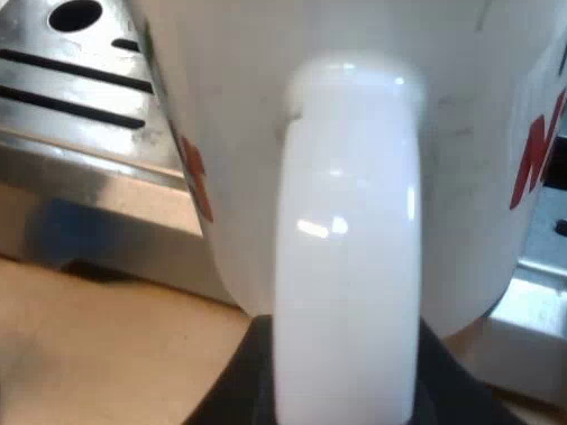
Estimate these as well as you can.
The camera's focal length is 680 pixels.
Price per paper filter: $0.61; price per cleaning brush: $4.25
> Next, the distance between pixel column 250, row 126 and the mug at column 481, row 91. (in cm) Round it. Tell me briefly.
Straight line: 3 centimetres.
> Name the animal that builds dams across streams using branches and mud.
The beaver
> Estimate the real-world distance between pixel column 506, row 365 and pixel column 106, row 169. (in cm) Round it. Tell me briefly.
Around 12 centimetres, point to point.
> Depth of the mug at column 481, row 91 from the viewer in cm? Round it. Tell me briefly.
About 10 centimetres.
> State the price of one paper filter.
One paper filter costs $0.61.
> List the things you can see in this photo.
There is a white mug with red lettering, a slotted metal tray, a tan surface and dark gripper parts at the bottom edge.
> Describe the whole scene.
A close-up shows a white mug with its handle facing the camera and parts of red letters visible on both sides. Behind it is a shiny metal tray with slots, above a tan surface. Dark gripper parts reach in from the bottom edge.
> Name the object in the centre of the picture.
A white mug
